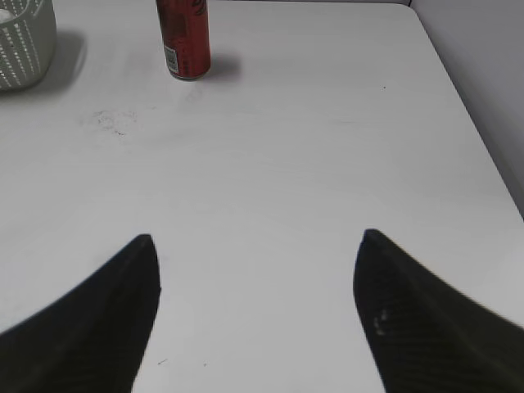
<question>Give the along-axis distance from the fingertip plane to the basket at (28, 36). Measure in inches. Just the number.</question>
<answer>14.4</answer>
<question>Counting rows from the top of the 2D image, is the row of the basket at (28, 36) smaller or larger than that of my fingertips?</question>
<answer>smaller</answer>
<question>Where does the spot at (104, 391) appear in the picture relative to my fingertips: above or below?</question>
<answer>below</answer>
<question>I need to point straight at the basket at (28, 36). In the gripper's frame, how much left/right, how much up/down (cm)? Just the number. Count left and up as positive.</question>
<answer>[+24.1, +3.5]</answer>
